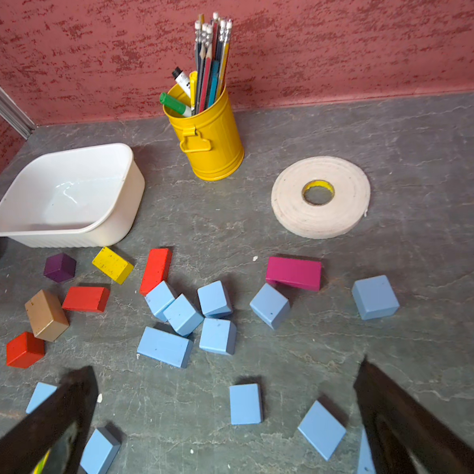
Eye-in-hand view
With the camera looking straight north, which compass direction, west or east, leads from the magenta block at [292, 272] toward the red block at [26, 346]? west
Relative to the skewed blue cube at [374, 295], is steering to the left a move toward or away from it? away from
If the photo were rotated 90 degrees clockwise, would the skewed blue cube at [374, 295] appear below or above the red block at [26, 346]? below
From the camera's point of view, which way should the gripper move to reach the magenta block at [292, 272], right or left? right
